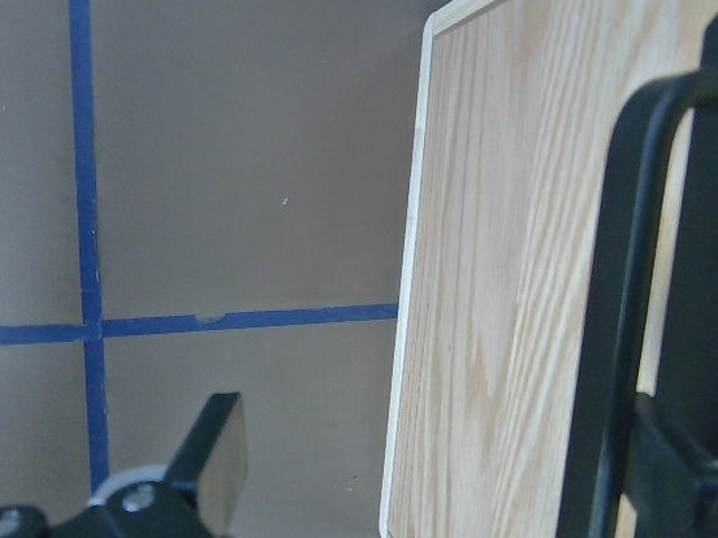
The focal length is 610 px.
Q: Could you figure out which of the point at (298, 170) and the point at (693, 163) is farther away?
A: The point at (298, 170)
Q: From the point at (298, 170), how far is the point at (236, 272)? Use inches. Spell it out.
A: Three inches
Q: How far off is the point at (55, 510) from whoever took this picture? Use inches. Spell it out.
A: Fourteen inches
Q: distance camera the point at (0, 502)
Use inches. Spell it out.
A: Thirteen inches
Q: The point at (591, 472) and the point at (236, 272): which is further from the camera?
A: The point at (236, 272)
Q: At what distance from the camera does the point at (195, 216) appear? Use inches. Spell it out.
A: Fourteen inches
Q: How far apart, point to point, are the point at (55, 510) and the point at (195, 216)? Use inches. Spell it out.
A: Seven inches
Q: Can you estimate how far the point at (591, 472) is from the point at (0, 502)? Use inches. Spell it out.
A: Thirteen inches
